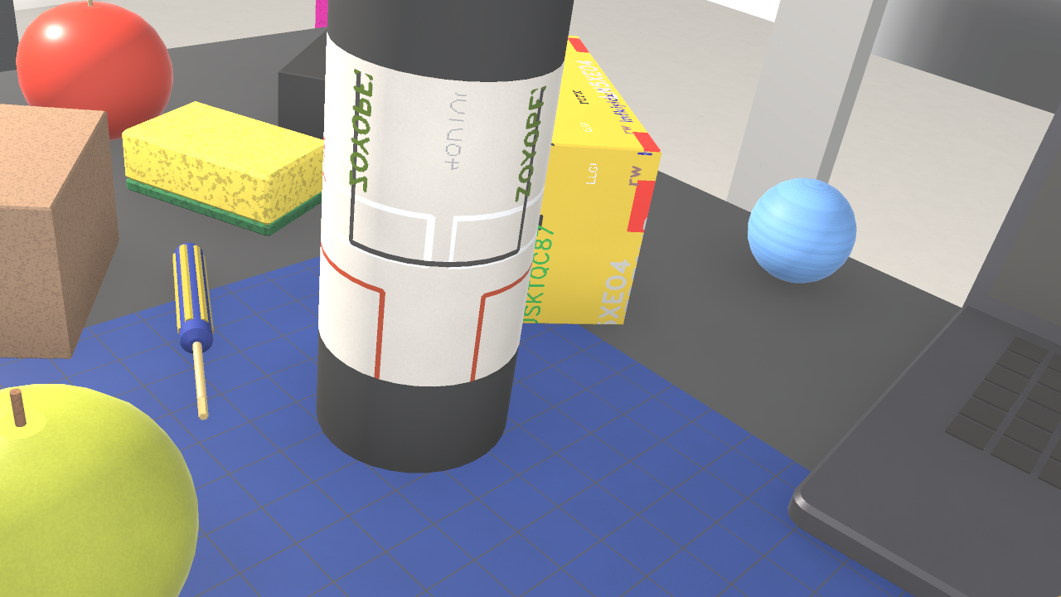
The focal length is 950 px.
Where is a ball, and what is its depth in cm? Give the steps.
Position in the image: (801, 230)
Edges: (764, 268), (840, 192)
Span in the image = sqrt((840 - 764)^2 + (268 - 192)^2) = 107 px
Physical span: about 5.5 cm
Depth = focal length * physical span / span in the image = 950 * 5.5 / 107 = 48.8 cm
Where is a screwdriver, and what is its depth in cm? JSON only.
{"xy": [193, 312], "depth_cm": 39.7}
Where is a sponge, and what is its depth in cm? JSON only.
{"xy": [225, 167], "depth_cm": 47.8}
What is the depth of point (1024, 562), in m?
0.339
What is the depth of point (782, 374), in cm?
44.6
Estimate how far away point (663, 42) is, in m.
4.350
